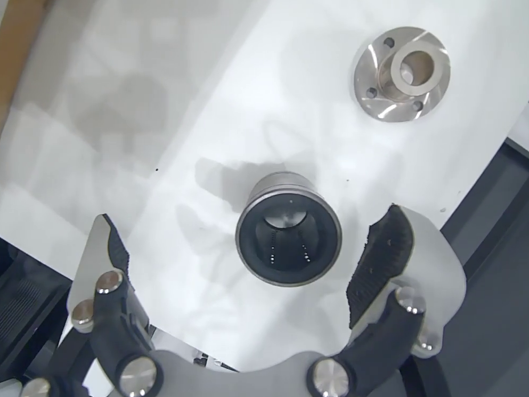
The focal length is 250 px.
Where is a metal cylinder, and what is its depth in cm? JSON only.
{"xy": [397, 65], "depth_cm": 13.4}
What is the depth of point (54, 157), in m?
0.208
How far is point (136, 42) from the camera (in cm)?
18.0
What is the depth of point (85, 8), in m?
0.177
